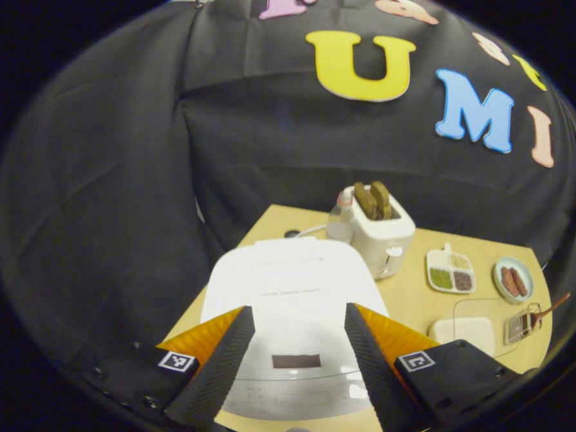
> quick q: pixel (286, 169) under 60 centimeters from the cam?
no
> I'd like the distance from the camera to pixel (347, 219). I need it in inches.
approx. 17.9 inches
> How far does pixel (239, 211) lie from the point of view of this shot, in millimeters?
approx. 898 millimeters
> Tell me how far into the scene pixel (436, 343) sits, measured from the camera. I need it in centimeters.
approx. 6.8 centimeters
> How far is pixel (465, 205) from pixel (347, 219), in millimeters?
approx. 591 millimeters
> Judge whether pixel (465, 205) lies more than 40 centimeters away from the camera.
yes
